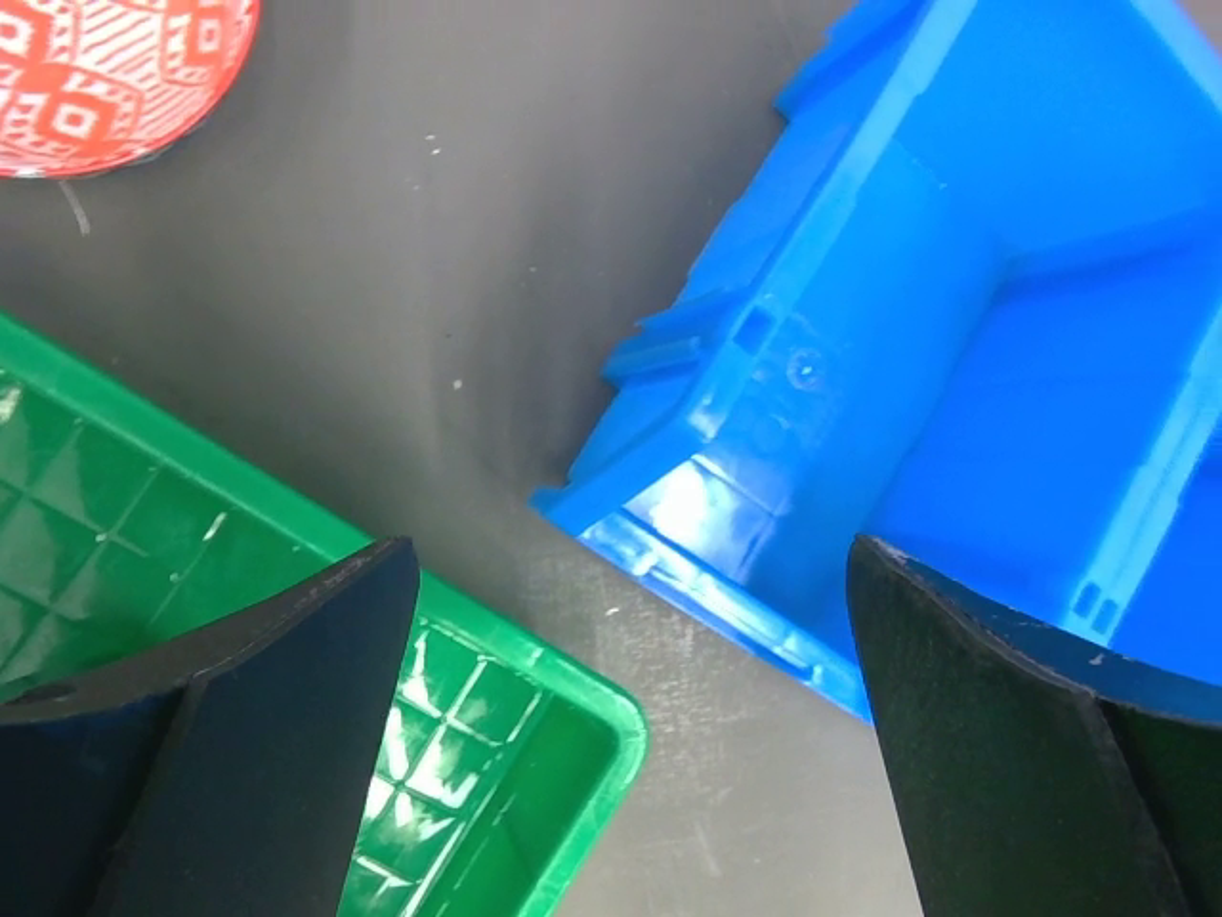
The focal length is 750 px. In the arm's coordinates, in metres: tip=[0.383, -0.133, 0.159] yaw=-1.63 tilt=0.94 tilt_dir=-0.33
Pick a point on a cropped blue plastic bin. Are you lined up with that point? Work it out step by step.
Cropped blue plastic bin: pixel (944, 335)
Going straight down, the gripper lands at: (502, 519)
Offset right in the picture: about 0.200 m
Offset up in the picture: about 0.080 m
Picture right, in the arm's axes = (cos(yaw), sin(yaw)) = (cos(-1.63), sin(-1.63)) = (-0.059, -0.998)
Picture up, in the arm's axes = (-sin(yaw), cos(yaw)) = (0.998, -0.059)
Move = offset right * picture right + offset up * picture up = 0.200 * (-0.059, -0.998) + 0.080 * (0.998, -0.059) = (0.068, -0.204) m
Target = tip + move = (0.383, -0.133) + (0.068, -0.204) = (0.451, -0.337) m
Distance to move = sqrt(0.068^2 + (-0.204)^2) = 0.215 m
Lined up (within 0.02 m)? 0.215 >= 0.02, so no
